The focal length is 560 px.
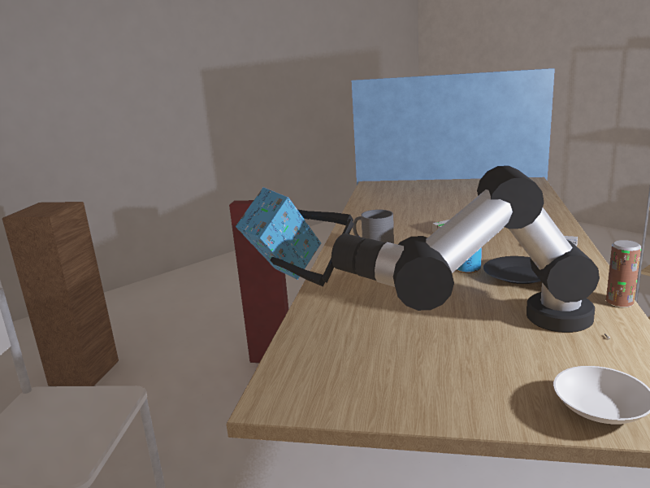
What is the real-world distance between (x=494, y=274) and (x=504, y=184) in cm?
39.6

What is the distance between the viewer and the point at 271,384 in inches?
39.10

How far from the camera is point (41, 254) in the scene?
241.6cm

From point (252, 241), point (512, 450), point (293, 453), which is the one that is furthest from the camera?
point (293, 453)

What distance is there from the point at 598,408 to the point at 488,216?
0.354 metres

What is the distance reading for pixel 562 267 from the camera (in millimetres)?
1052

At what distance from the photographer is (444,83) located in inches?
85.88

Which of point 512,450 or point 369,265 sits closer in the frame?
point 512,450

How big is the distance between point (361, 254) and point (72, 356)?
81.48 inches

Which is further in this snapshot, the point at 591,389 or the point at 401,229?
the point at 401,229

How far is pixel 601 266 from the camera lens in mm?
1375

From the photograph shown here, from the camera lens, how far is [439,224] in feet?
5.484

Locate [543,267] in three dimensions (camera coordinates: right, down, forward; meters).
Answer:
(0.424, 0.045, 1.083)

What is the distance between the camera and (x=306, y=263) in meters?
1.163

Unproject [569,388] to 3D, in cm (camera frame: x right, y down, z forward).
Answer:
(39.4, 23.3, 90.3)

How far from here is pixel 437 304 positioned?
0.934 m

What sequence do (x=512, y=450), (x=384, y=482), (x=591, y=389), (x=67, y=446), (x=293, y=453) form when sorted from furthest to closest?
(x=293, y=453)
(x=384, y=482)
(x=67, y=446)
(x=591, y=389)
(x=512, y=450)

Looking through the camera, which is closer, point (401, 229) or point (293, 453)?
point (401, 229)

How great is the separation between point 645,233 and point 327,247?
175.5cm

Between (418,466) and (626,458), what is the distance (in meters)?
1.322

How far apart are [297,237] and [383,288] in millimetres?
330

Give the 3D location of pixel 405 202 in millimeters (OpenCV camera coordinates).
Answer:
(293, -152, 2030)

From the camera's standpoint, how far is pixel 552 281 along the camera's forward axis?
3.484 ft
